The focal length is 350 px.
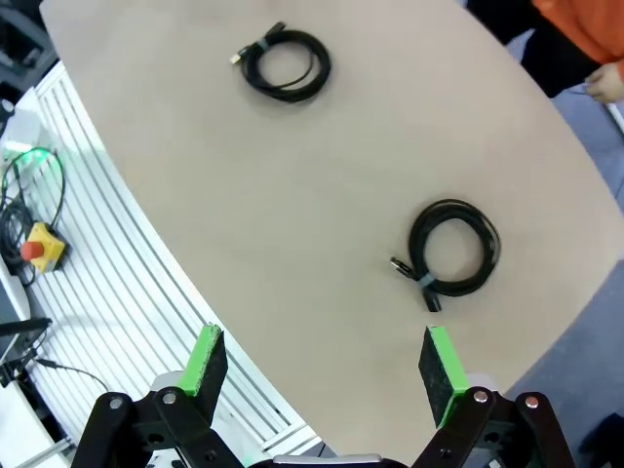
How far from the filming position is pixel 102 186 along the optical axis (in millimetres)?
630

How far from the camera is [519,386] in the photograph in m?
1.272

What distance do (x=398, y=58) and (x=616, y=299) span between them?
1.646m

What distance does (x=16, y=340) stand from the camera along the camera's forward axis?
1.894ft

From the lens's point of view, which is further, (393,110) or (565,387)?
(565,387)

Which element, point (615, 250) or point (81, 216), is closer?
point (615, 250)

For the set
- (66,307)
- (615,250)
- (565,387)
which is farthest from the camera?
(565,387)

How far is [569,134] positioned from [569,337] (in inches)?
49.44

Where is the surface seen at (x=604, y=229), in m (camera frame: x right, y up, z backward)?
(0.468, 0.019, -0.437)

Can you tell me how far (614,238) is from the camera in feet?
1.429

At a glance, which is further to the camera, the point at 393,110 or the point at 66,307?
the point at 66,307

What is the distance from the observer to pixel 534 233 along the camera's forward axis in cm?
44.3

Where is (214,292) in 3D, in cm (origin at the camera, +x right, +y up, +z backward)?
(-13.2, -6.7, -45.7)

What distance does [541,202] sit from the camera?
0.445m

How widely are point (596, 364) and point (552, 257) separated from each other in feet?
4.599

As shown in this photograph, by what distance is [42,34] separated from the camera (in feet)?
4.049

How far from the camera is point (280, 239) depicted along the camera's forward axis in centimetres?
45.8

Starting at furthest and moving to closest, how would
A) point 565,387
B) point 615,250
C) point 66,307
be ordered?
point 565,387, point 66,307, point 615,250

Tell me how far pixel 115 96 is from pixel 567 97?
1834 millimetres

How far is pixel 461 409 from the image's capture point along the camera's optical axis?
3.36 inches

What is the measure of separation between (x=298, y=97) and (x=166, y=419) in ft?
1.446

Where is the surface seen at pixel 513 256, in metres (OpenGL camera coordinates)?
(0.278, -0.021, -0.443)

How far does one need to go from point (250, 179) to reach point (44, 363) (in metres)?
0.657
